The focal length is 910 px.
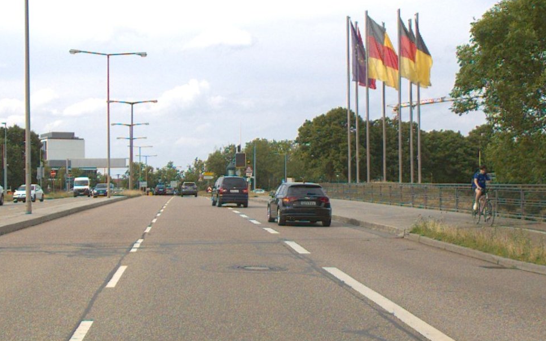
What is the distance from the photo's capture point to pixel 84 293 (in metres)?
11.8

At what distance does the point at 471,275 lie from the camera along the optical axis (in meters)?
15.2

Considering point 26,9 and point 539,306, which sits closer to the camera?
point 539,306

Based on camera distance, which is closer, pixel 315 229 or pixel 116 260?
pixel 116 260

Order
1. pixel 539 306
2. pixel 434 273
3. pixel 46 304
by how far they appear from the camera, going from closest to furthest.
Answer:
pixel 46 304, pixel 539 306, pixel 434 273

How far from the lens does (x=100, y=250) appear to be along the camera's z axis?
1830 cm

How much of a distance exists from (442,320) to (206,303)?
2.81 m

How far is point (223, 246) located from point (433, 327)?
34.3 feet

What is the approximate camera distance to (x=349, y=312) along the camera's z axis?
1071 cm

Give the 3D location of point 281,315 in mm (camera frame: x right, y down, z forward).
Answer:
(96, 1555, 10295)

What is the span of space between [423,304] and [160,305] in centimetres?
327

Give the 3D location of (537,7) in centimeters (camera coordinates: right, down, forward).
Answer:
(717, -423, 2534)

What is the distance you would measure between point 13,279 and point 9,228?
10.9 meters

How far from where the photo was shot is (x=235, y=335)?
893 centimetres

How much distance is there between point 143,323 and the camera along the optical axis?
31.0 ft

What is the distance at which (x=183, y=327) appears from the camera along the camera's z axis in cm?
935

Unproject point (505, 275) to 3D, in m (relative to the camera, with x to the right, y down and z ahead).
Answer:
(3.86, 1.67, 15.43)

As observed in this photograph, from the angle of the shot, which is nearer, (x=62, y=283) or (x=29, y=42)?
(x=62, y=283)

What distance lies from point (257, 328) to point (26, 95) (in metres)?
24.1

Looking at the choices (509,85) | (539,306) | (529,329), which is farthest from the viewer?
(509,85)

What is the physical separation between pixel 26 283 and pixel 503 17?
16.8m

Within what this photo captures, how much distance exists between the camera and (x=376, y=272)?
15.2m

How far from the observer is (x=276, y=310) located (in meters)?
10.6
